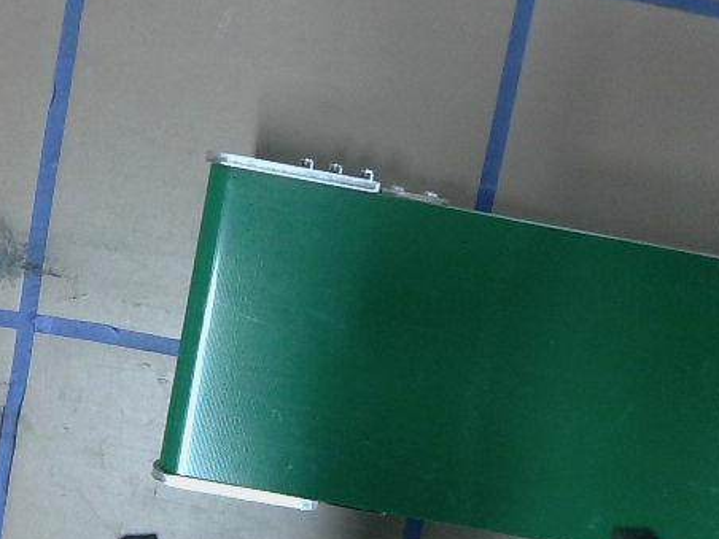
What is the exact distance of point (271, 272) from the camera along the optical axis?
0.34 m

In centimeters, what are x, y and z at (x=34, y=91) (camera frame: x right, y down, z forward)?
(-18.0, -9.9, 40.0)

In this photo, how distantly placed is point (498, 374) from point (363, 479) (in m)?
0.08

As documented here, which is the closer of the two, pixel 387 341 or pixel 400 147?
pixel 387 341

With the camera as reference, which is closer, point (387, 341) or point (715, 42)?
point (387, 341)

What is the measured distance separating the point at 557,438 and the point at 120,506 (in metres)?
0.25

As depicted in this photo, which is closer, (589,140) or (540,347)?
(540,347)

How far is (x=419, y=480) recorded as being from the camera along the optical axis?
35.2 cm

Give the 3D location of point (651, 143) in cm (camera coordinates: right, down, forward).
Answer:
(16.1, -6.9, 41.4)

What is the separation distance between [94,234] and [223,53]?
124 millimetres

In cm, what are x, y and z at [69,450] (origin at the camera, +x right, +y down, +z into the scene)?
(-16.8, 10.5, 41.9)

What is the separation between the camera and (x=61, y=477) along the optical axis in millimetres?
420

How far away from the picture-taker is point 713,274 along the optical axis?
13.70 inches

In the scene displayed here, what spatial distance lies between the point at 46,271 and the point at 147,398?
92mm

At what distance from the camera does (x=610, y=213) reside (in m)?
0.42

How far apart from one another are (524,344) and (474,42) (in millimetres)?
170

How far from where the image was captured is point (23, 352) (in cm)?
41.3

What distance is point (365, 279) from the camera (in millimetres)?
345

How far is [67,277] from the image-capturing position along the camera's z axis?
1.345ft

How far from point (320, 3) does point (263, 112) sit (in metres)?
0.07

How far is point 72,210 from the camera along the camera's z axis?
40.7 cm
